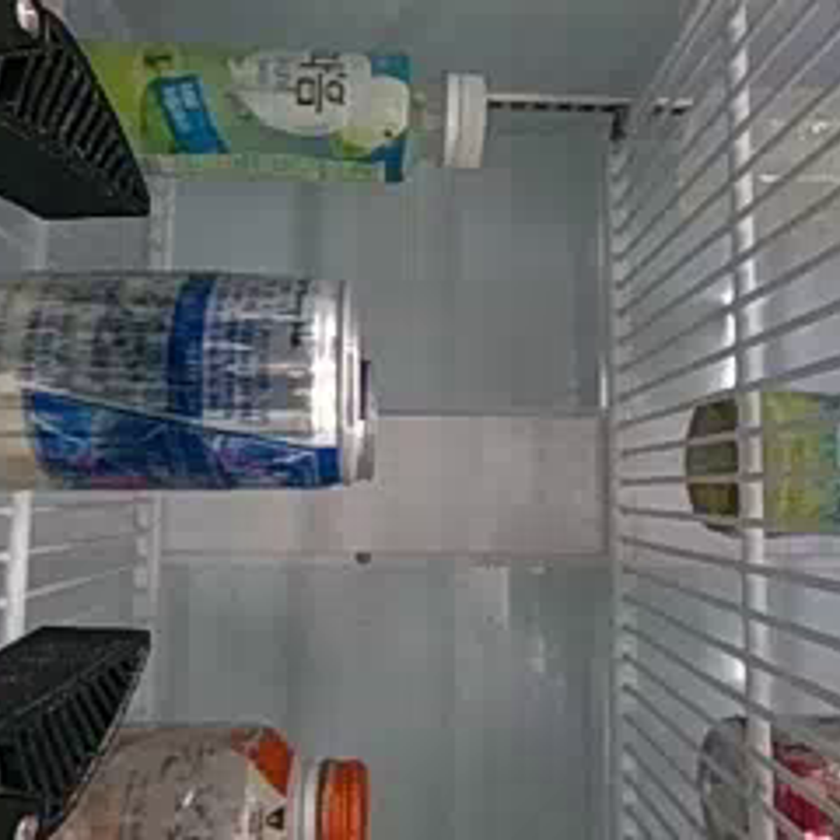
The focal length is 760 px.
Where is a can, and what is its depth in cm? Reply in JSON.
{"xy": [19, 379], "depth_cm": 16.5}
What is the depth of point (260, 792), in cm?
29.4
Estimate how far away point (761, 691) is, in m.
0.280
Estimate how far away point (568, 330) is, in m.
0.477
